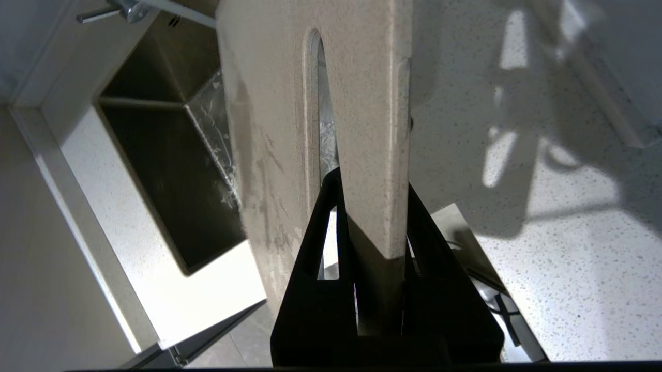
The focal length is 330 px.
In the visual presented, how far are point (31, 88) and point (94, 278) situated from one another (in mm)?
435

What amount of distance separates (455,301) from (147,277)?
751 millimetres

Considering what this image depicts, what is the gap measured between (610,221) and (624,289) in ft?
0.246

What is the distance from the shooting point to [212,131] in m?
0.821

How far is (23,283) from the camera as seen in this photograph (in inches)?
23.81

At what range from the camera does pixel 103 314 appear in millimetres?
665

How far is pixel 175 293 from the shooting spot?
25.80 inches

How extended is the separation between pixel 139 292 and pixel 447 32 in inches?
29.27

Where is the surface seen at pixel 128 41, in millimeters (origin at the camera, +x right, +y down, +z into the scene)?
(-388, -276, 627)

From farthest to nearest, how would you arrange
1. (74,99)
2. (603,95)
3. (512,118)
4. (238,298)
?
(74,99), (238,298), (512,118), (603,95)

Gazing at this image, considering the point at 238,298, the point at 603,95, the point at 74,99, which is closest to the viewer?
the point at 603,95

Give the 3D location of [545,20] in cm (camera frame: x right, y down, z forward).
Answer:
(21.6, -16.8, 33.3)

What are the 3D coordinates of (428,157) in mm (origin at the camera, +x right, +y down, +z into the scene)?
(121, -37, 419)

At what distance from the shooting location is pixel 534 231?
38.0cm

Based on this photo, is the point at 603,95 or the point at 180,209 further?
the point at 180,209

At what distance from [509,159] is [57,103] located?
910 mm

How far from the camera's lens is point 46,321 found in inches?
23.63

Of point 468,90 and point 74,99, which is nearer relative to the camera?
point 468,90

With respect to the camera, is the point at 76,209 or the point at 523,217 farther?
the point at 76,209

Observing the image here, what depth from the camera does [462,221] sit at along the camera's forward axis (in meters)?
0.414

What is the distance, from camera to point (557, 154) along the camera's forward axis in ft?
1.176

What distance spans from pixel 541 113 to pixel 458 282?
0.358 metres

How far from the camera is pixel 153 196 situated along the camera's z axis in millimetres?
670
